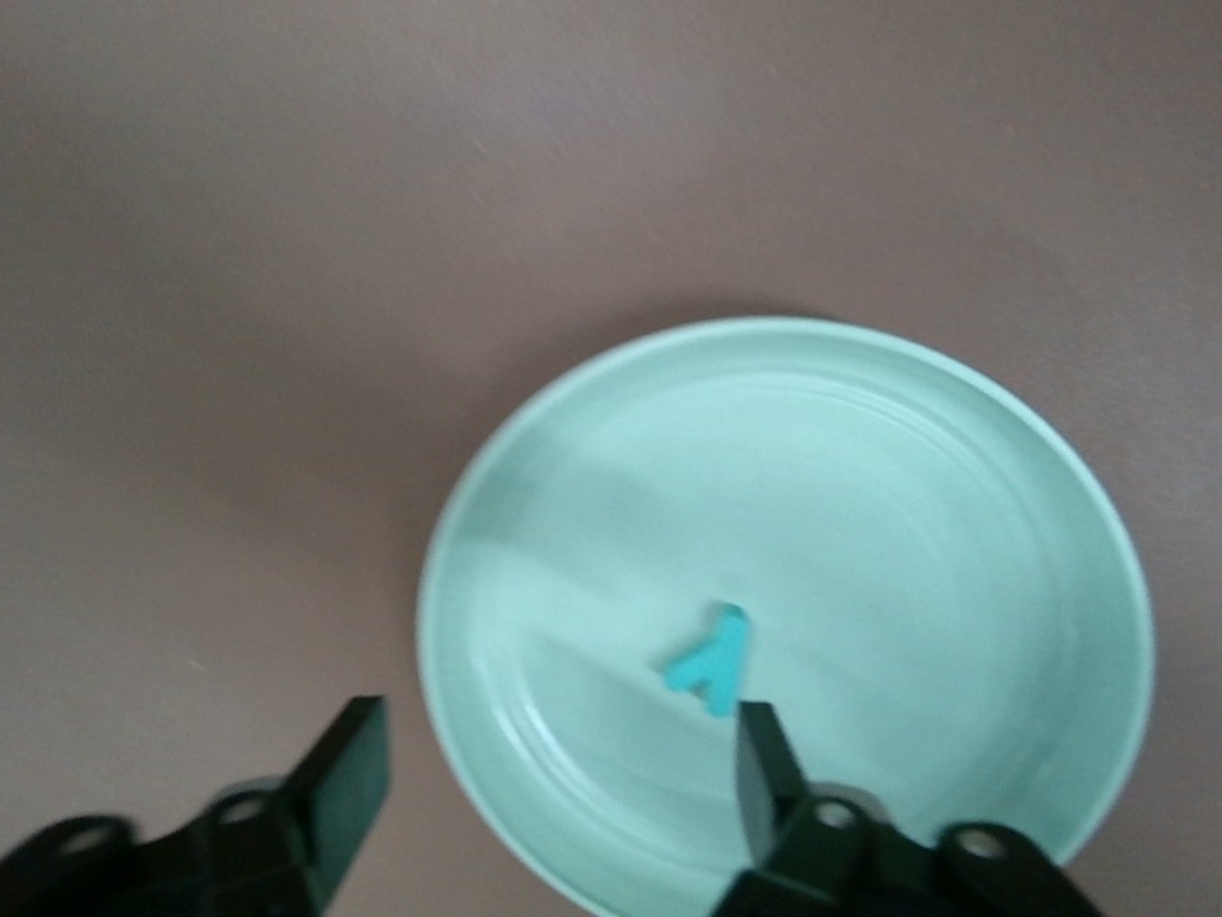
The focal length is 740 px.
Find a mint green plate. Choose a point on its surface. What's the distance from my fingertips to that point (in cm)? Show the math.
Where the fingertips would meet: pixel (567, 730), depth ≈ 16.4 cm
Mint green plate: pixel (927, 562), depth ≈ 21.2 cm
Ahead = object depth - fingertip depth = 21.2 - 16.4 = 4.8 cm
Right of the fingertips ≈ 10.0 cm
Down from the fingertips ≈ -3.1 cm
Total distance = √(ahead² + right² + down²) = √(4.8² + 10.0² + (-3.1)²) = 11.5 cm
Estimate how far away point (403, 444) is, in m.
0.232
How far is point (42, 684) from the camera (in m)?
0.277
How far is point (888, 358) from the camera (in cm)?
18.5
